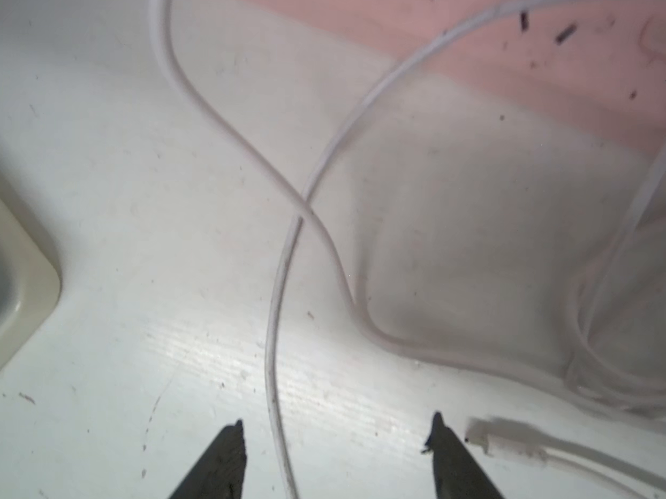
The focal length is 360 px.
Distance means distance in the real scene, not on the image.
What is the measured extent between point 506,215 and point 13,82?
0.236m

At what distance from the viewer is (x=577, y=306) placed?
0.466ft

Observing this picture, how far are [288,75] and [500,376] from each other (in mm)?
147

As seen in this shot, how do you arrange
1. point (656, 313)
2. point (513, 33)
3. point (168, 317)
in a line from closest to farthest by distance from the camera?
point (513, 33), point (656, 313), point (168, 317)

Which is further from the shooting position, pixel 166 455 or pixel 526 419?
pixel 166 455

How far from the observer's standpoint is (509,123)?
0.141 meters

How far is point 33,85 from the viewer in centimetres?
17.2

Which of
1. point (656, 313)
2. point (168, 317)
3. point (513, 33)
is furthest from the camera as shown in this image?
point (168, 317)

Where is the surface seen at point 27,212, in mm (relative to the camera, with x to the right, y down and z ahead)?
(-150, -17, 176)

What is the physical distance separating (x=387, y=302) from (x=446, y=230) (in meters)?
0.037

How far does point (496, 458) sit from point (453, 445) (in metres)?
0.085

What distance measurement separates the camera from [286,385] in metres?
0.162

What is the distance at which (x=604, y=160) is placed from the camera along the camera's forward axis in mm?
137

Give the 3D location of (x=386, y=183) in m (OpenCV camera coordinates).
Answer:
(0.023, -0.026, 0.150)

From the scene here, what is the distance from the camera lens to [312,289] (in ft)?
0.516

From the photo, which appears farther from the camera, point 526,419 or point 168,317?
point 168,317

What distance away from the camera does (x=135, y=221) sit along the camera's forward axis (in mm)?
168

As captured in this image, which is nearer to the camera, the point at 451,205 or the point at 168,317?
the point at 451,205

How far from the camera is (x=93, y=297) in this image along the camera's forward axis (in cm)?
17.4

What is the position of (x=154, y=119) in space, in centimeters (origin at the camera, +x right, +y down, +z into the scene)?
(-8.2, -5.6, 16.3)

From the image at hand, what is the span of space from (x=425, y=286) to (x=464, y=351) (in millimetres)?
29

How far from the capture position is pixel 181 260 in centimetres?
16.5

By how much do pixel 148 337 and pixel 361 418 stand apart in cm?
10.4
